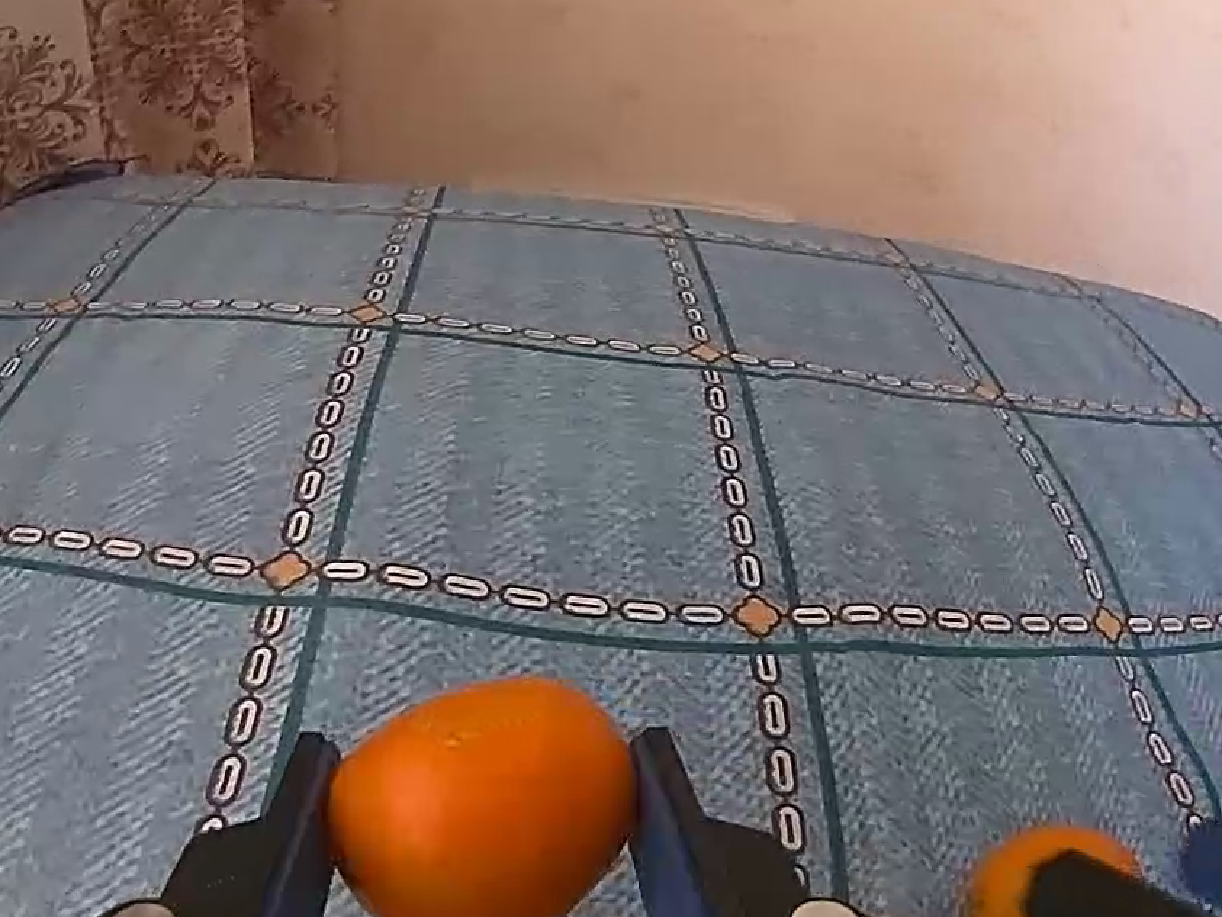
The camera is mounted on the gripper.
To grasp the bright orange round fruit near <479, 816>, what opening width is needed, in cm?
3.8 cm
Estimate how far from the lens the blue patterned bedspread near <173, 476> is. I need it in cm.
25.6 cm
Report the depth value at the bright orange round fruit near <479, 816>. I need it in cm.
9.7 cm
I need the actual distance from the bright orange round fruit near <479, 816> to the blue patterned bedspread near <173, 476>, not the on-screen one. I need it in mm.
190 mm
